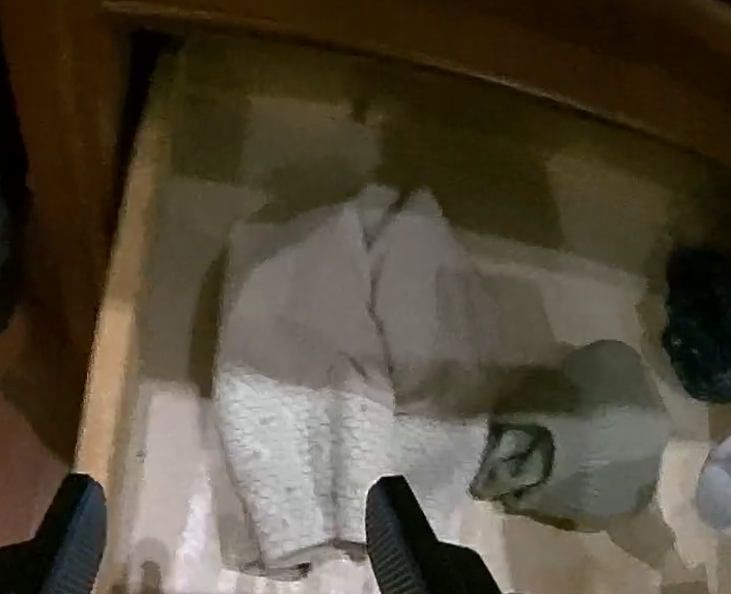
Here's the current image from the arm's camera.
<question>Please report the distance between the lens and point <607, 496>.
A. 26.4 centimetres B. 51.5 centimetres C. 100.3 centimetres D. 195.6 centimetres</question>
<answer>A</answer>
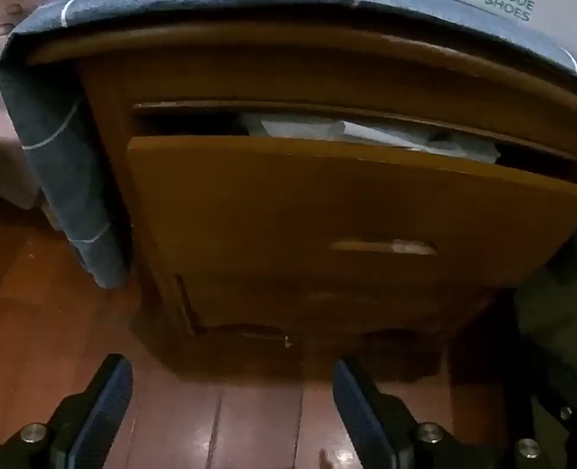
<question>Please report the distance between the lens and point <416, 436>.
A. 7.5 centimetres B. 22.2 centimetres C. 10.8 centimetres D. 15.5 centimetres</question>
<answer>A</answer>
